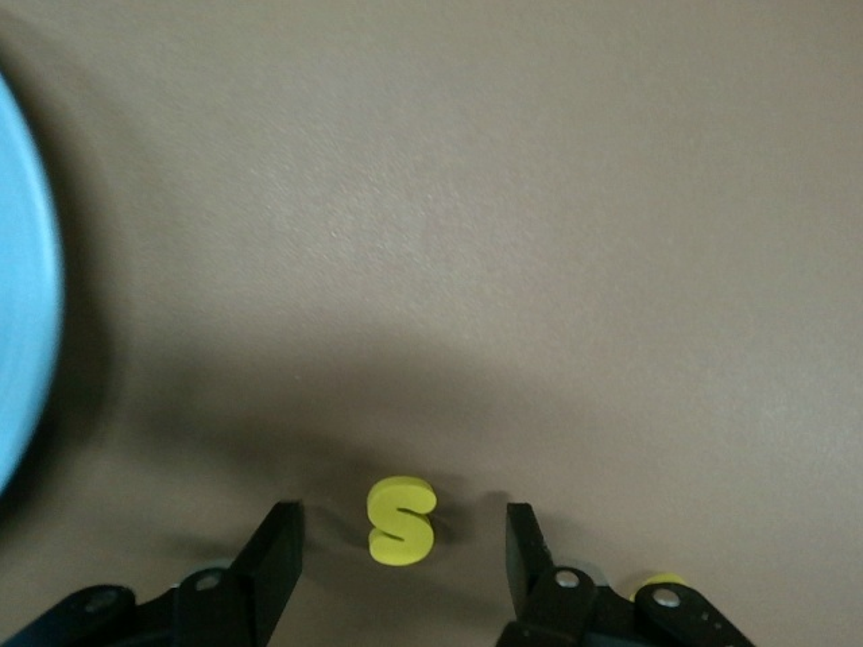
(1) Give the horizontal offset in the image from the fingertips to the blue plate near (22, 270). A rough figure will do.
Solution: 90 mm left
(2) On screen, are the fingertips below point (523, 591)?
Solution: no
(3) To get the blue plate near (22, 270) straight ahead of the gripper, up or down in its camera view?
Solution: up
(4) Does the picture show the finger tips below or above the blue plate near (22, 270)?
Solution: below
